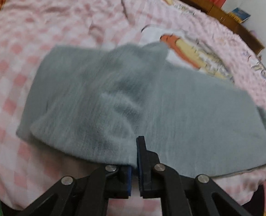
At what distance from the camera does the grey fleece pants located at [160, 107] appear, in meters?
Looks like 0.171 m.
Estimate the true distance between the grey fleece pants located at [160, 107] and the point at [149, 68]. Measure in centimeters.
5.1 cm
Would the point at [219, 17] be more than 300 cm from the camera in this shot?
no
